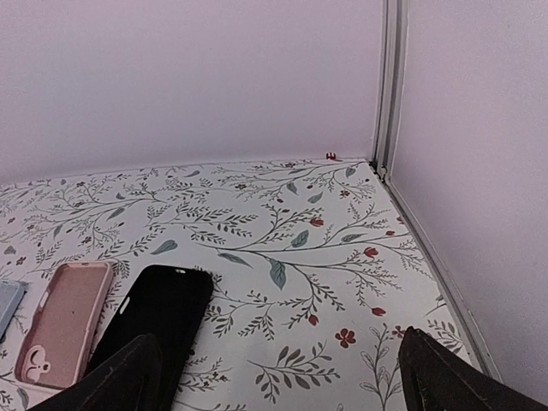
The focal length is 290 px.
Please say if the pink case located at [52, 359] is on the left or right of the tool. Tell me briefly.

Left, judging by the image.

Question for the scene: gripper goes 30 cm ahead in its facing direction — is the black phone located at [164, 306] still beyond it?

no

From the camera, how far is the pink case? A rough figure will do. Answer in a sentence.

I'd say 18 cm.

